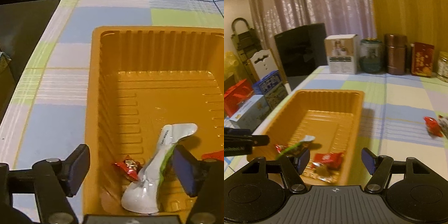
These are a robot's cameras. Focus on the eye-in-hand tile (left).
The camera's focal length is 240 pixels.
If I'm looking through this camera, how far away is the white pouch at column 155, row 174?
approximately 221mm

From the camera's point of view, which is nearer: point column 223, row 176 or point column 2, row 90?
point column 223, row 176

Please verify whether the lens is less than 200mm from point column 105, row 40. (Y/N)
N

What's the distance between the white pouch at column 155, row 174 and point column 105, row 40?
approximately 195mm

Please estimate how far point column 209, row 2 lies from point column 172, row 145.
approximately 461mm

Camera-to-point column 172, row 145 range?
approximately 247mm

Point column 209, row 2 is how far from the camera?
approximately 534mm

